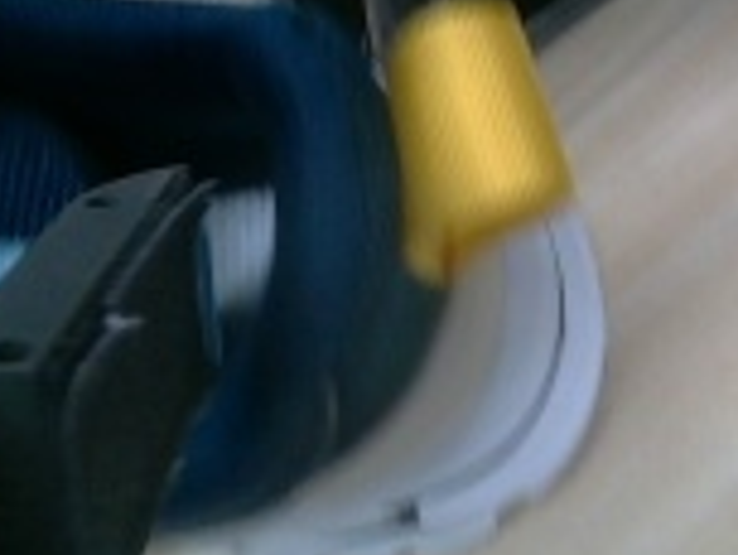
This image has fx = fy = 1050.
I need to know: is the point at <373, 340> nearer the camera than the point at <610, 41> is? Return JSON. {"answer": true}
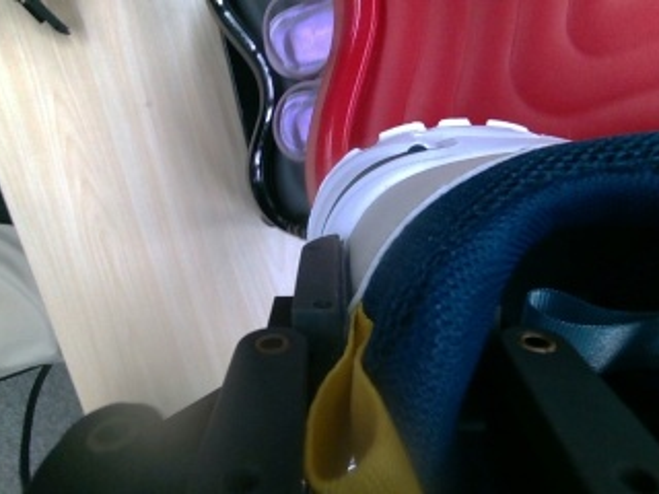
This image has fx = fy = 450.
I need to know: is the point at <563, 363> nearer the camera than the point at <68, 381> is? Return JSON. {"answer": true}
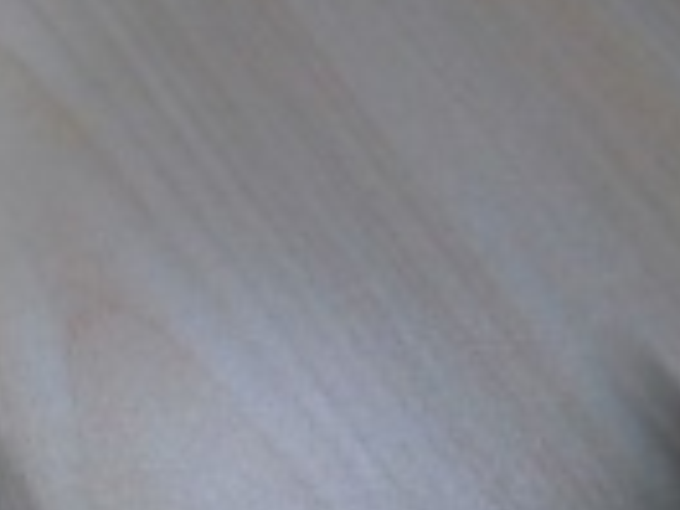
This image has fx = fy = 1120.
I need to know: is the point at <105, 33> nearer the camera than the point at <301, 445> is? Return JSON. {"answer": false}
